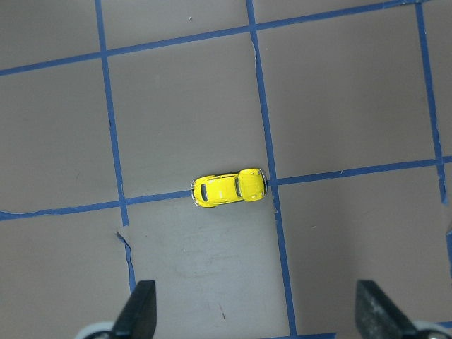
[request] In this wrist-cam shot, is the yellow beetle car right of the fingers?
A: No
B: Yes
[reply] A
[request] How far forward of the tool tip is the yellow beetle car, along the tool axis?
A: 15.2 cm
B: 64.1 cm
C: 31.2 cm
[reply] C
